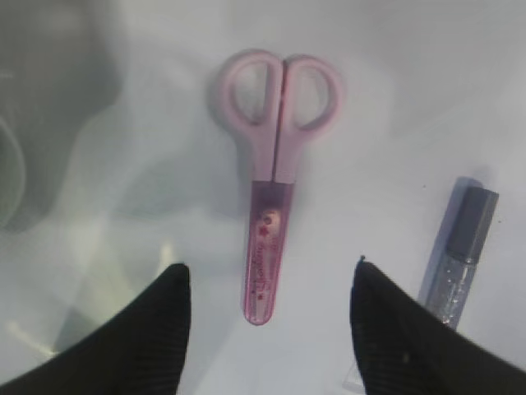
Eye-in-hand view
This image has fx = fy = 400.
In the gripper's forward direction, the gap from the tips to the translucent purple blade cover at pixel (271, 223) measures 0.064 m.
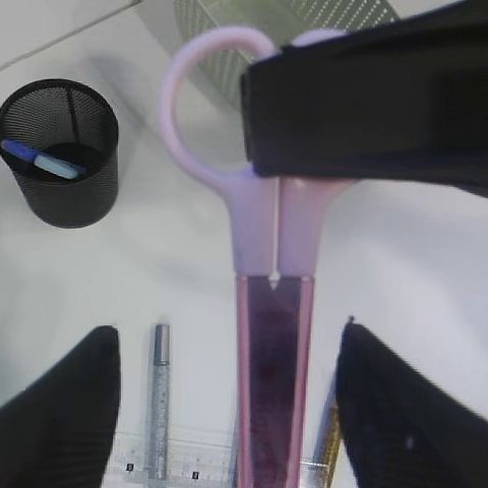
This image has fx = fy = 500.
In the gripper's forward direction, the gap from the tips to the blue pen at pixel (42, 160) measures 0.227 m.
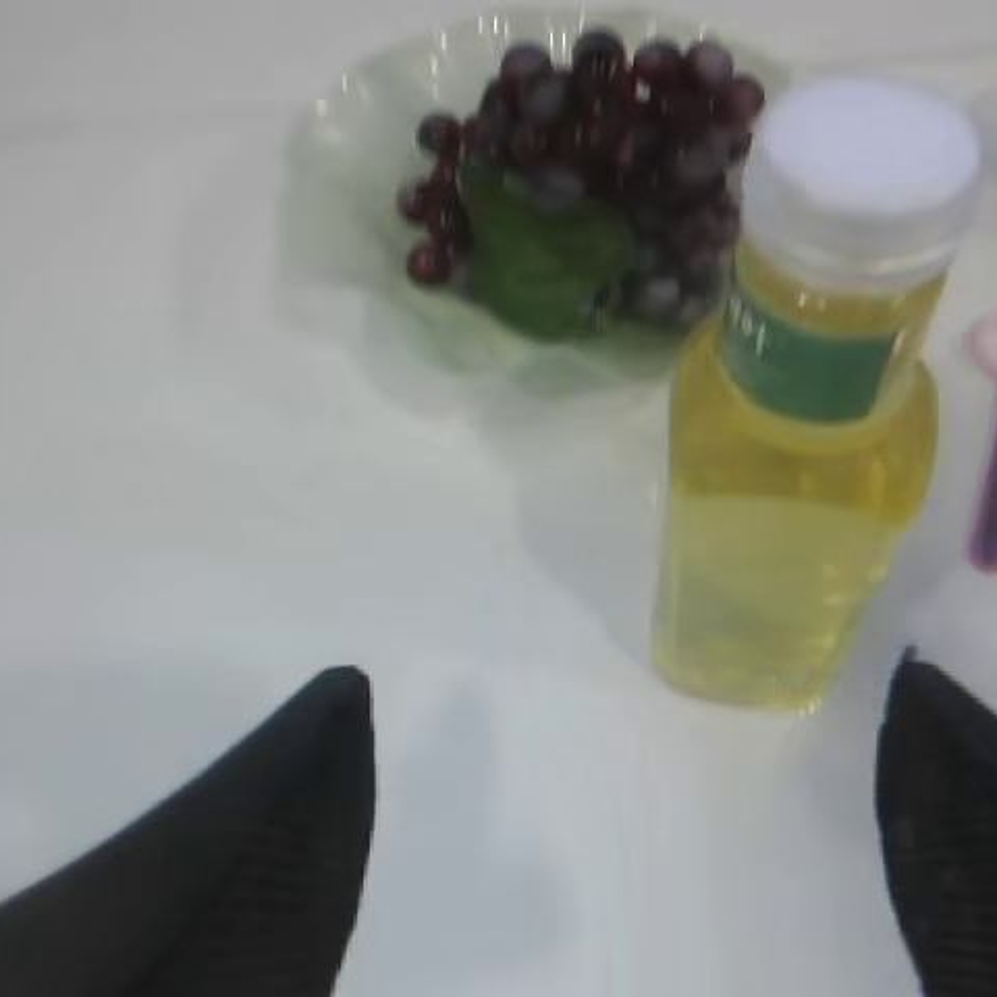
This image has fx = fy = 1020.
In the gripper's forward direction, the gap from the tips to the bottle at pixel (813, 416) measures 0.098 m.
